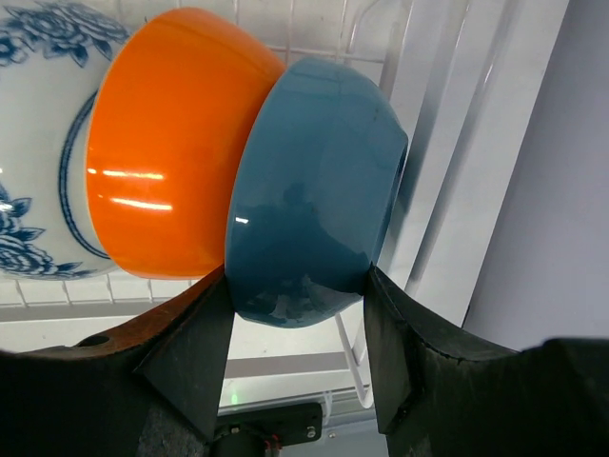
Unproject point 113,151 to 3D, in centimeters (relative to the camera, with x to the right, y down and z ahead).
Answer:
(-6.1, -2.3, 11.5)

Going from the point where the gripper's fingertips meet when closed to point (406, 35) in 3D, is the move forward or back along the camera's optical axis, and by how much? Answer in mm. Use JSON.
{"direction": "forward", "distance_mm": 89}

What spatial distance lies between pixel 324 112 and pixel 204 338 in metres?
0.078

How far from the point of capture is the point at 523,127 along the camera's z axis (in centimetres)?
29.0

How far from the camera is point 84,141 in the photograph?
11.6 cm

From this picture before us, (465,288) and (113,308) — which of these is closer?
(113,308)

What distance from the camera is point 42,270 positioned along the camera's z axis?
133 mm

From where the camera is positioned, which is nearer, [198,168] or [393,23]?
[198,168]

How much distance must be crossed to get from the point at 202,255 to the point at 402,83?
0.619ft

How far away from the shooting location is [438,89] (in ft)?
0.858

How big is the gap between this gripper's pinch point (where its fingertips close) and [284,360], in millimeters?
107

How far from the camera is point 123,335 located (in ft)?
0.260

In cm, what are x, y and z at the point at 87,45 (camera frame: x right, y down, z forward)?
(-7.3, -5.9, 12.0)

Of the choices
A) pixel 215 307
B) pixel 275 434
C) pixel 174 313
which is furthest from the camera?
pixel 275 434

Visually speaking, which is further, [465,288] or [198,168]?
[465,288]

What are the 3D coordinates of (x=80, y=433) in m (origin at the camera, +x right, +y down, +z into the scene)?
(-0.035, 0.032, 0.056)

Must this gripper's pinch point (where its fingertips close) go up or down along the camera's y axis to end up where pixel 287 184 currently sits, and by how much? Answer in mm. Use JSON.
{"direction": "up", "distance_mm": 32}

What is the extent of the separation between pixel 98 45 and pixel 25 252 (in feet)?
0.241

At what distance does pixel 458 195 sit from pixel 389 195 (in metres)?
0.209

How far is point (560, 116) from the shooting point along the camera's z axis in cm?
28.8

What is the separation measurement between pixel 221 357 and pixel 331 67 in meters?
0.107

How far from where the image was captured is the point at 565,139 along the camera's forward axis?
0.286 m

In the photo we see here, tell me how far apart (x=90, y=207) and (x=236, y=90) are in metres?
0.061

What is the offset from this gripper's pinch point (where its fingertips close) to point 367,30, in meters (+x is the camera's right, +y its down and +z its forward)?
(0.040, -0.141, 0.083)

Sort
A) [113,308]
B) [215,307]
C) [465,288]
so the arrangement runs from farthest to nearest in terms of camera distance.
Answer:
[465,288] → [113,308] → [215,307]

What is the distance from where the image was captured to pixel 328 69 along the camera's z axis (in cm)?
12.9

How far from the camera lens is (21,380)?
1.78 inches
